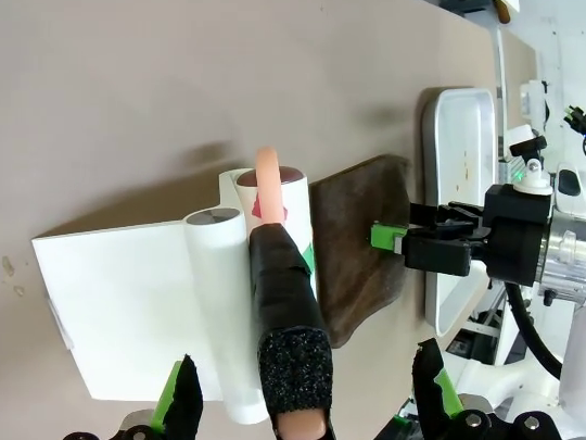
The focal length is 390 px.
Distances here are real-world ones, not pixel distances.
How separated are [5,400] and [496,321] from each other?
7.754 ft

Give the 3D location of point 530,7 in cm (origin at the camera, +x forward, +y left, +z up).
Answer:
(256.5, -202.3, 180.9)

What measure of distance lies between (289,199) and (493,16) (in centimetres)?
344.6

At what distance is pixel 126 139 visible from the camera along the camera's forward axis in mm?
201

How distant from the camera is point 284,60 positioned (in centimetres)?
28.2

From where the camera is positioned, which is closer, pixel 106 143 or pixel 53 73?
pixel 53 73

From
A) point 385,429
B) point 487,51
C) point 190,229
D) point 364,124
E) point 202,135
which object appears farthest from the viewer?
point 385,429

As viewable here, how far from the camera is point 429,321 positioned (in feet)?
1.785

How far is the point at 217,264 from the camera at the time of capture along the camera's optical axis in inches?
6.03

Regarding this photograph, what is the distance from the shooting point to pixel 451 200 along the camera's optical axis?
57.3 cm

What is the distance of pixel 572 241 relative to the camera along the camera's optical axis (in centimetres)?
27.8

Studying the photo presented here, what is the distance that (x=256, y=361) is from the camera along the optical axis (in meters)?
0.172

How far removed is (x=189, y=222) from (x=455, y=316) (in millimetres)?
567

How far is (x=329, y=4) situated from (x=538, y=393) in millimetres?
823

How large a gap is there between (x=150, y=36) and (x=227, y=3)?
65 mm

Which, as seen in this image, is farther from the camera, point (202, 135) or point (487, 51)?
point (487, 51)

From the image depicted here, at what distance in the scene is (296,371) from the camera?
10.4 centimetres

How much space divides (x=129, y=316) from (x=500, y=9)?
3466 millimetres

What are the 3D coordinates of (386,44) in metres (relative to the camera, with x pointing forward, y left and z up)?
(0.389, -0.102, 0.190)

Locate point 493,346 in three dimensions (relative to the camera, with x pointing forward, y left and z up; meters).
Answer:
(2.103, -1.227, -0.750)

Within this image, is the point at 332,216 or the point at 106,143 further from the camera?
the point at 332,216

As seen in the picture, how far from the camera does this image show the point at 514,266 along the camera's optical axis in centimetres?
31.2

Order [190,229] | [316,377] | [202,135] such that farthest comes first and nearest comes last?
[202,135] > [190,229] > [316,377]
